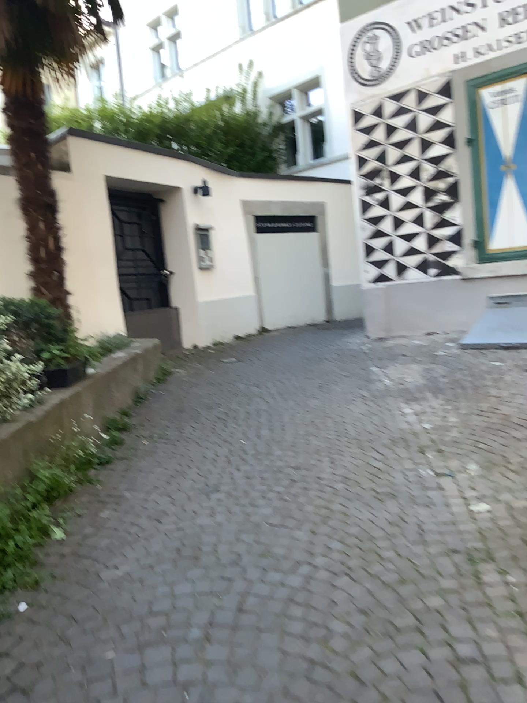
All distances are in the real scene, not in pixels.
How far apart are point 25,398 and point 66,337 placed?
2.63 ft

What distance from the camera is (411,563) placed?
2215 millimetres

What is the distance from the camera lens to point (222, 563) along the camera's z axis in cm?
228

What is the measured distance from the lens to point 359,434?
3.73 m

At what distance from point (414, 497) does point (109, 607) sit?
1.46m

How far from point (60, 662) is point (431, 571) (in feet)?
4.25

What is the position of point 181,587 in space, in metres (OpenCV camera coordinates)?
(-0.29, 0.89, 2.13)

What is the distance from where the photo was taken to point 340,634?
1.84 metres

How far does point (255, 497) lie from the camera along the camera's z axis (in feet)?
9.39

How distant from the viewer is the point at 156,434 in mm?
4020

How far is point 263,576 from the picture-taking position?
217cm

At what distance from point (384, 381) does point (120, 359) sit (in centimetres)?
223

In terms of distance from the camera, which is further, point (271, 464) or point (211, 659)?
point (271, 464)

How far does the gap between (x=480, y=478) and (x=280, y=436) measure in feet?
4.24

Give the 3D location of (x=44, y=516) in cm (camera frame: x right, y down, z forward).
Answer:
(-98, 77, 262)

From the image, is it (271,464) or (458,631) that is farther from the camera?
(271,464)

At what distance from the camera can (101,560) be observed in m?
2.37

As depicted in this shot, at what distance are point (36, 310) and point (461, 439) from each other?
2.84 m

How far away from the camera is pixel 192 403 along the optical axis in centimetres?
483

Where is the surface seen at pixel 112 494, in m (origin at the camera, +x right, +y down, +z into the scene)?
(-0.77, 0.77, 3.00)
